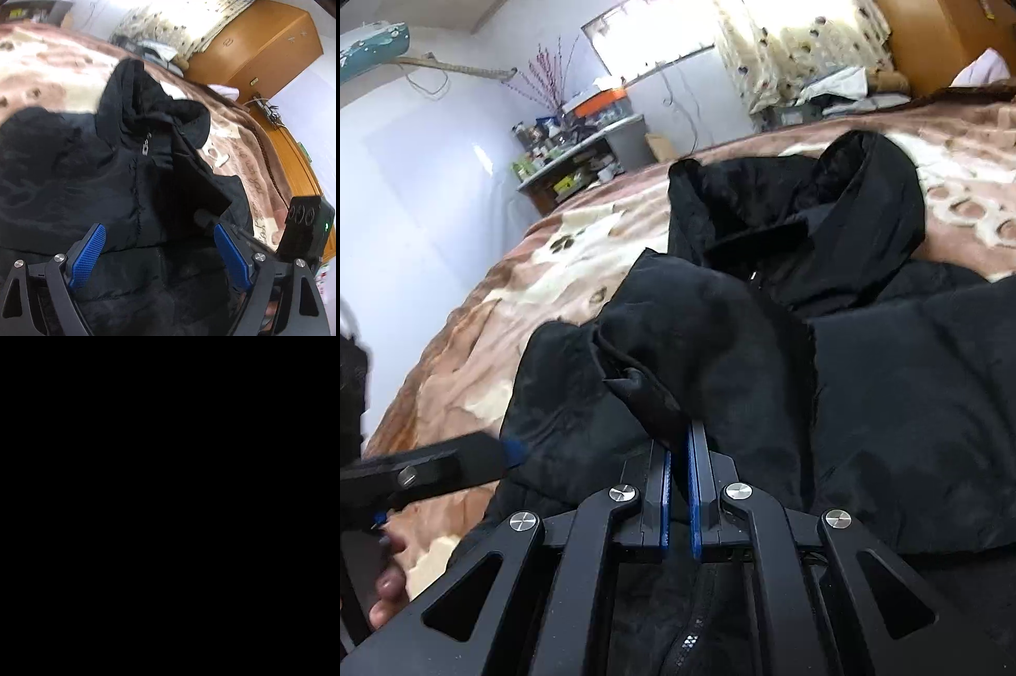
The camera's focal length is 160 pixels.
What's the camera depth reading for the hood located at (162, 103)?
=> ~40.2 cm
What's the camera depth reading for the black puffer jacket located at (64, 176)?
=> ~15.5 cm
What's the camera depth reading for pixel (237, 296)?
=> ~23.5 cm
